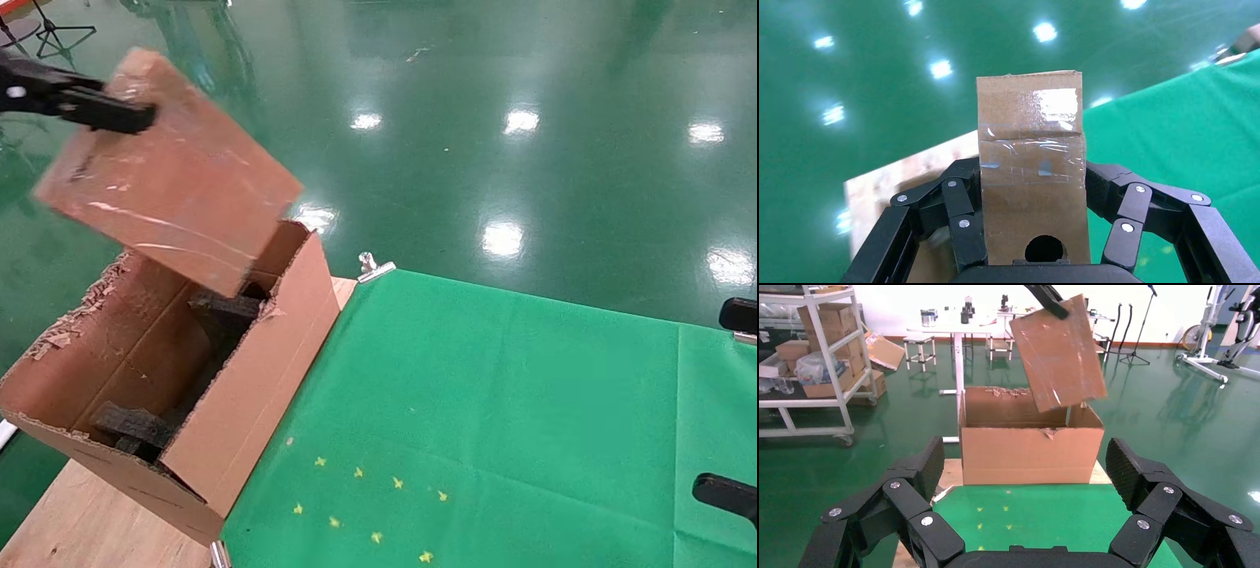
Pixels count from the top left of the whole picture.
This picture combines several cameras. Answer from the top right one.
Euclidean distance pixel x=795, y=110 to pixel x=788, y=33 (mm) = 274
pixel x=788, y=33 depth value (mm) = 780
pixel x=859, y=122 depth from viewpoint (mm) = 680
